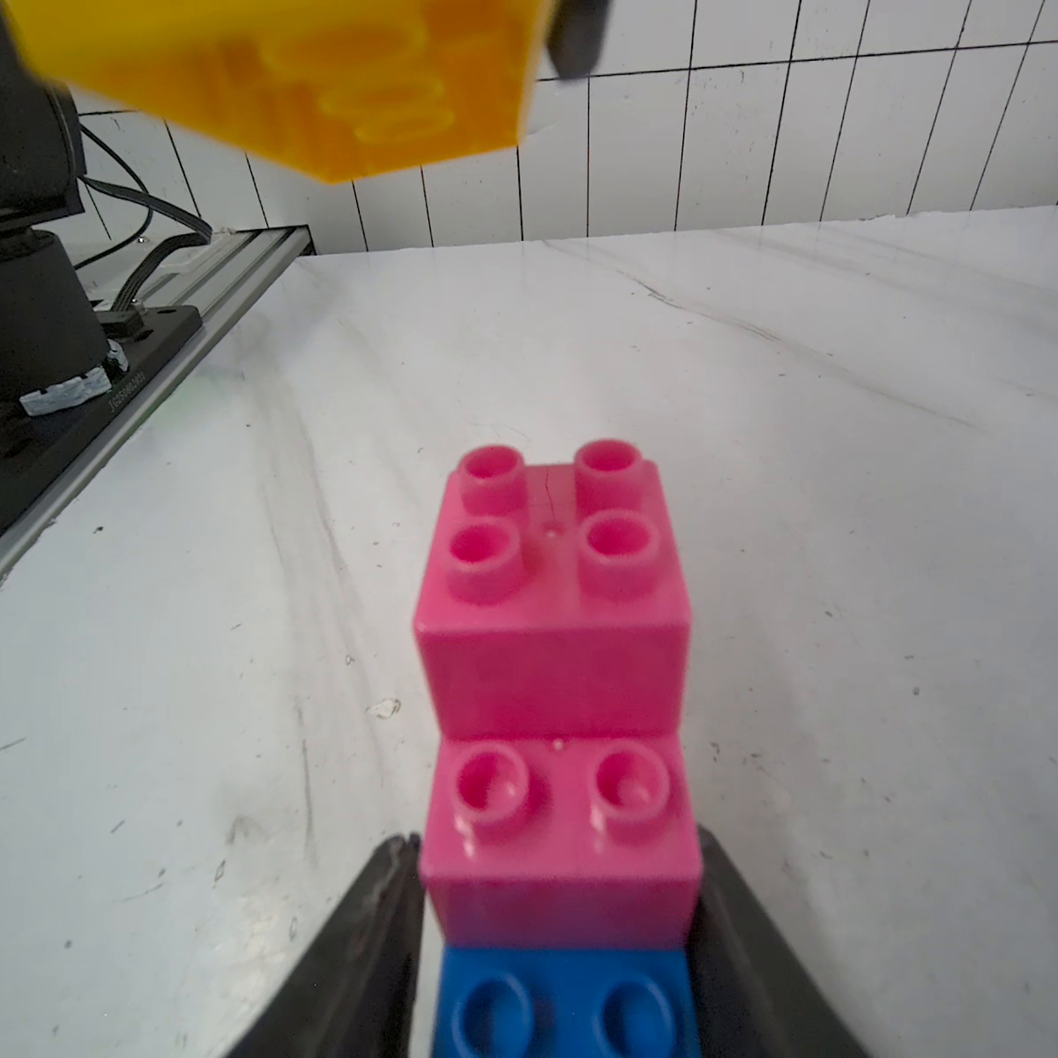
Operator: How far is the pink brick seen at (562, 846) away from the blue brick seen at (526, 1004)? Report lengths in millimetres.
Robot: 18 mm
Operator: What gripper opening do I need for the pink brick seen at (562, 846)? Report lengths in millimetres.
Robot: 33 mm
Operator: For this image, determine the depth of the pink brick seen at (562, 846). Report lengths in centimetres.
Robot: 7.2 cm
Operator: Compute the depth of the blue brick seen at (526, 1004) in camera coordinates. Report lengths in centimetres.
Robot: 7.2 cm
